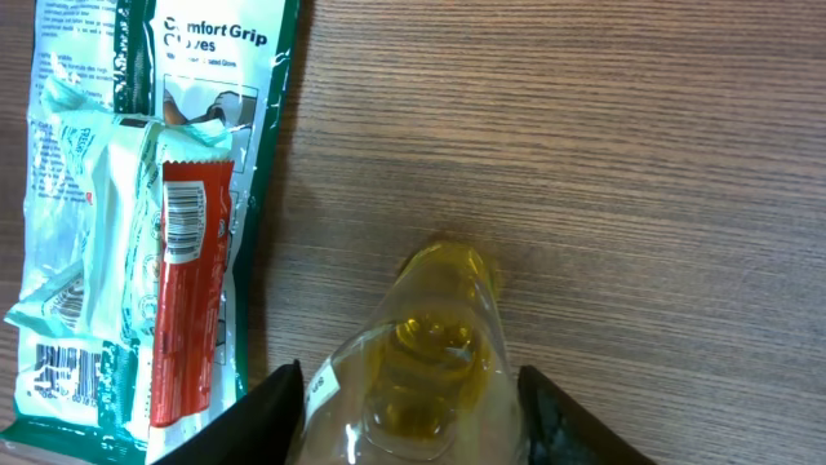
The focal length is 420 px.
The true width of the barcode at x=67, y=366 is 0.034 m.
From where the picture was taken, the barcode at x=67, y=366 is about 0.223 m away.
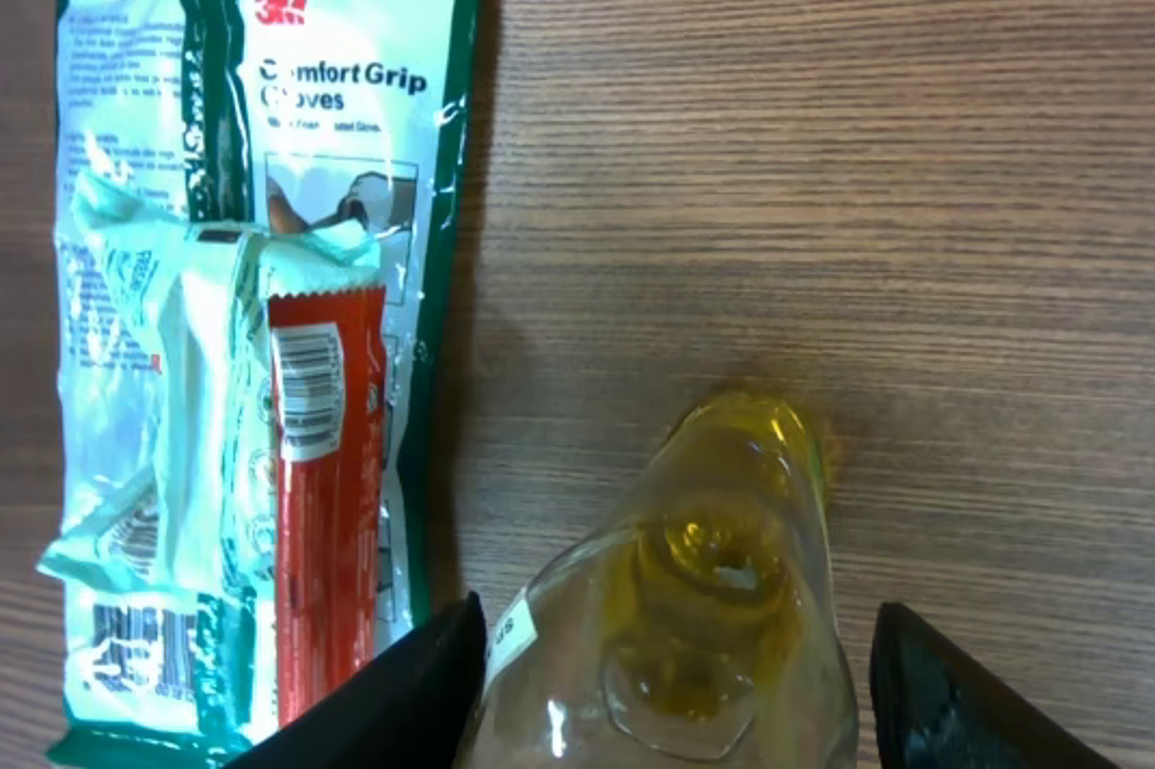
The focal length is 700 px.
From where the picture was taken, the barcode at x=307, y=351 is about 0.162 m away.
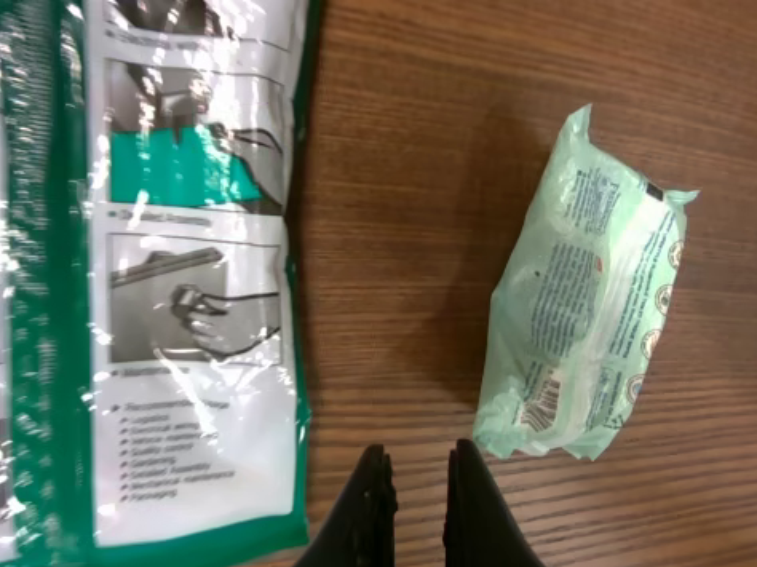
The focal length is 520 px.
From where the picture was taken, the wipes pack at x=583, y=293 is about 0.191 m away.
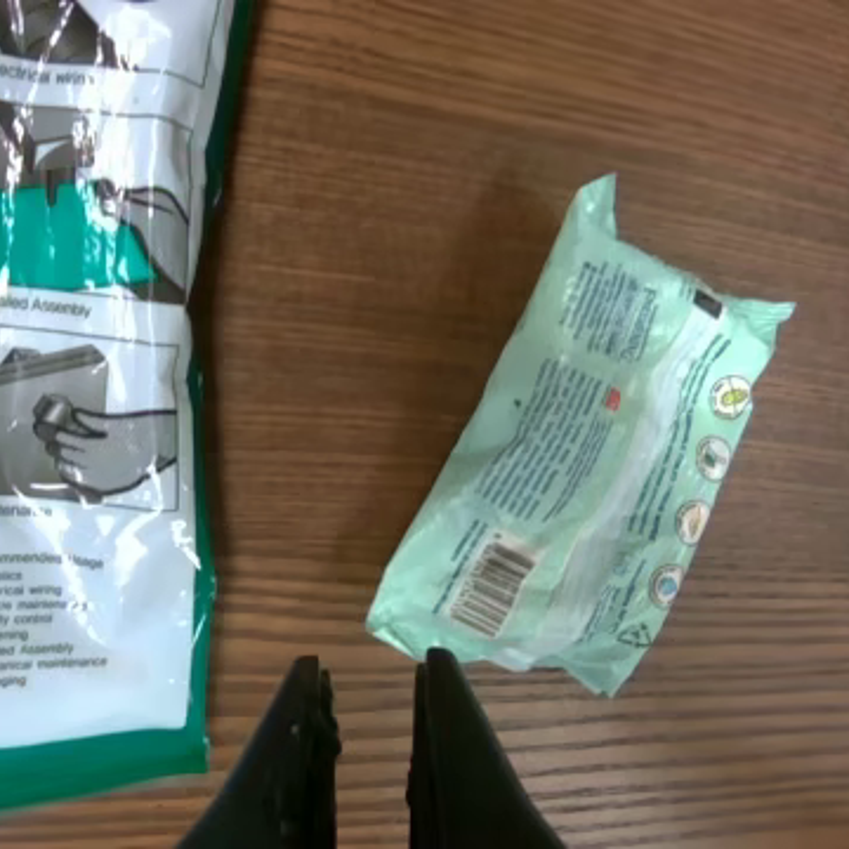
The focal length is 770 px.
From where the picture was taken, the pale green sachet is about 0.199 m away.
